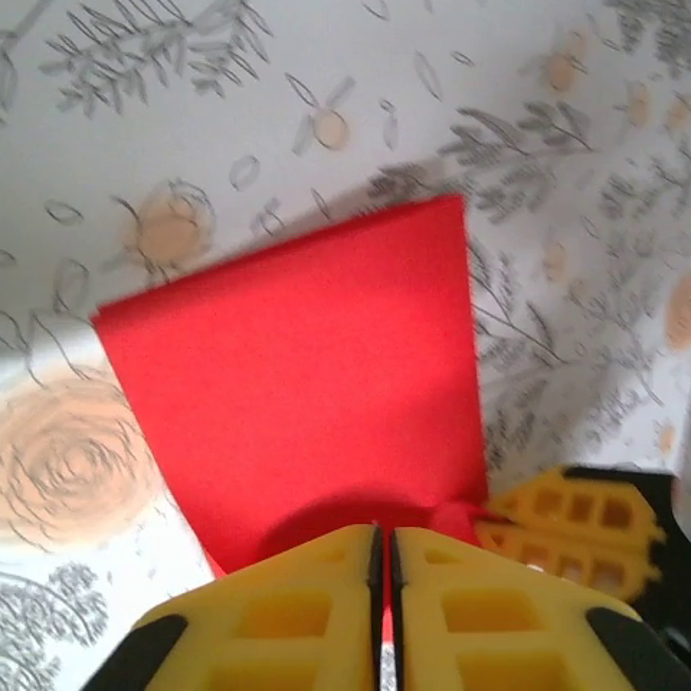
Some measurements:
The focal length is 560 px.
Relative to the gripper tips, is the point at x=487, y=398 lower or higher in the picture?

higher

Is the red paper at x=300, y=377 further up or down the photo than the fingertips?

up

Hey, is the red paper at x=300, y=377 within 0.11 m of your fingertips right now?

yep

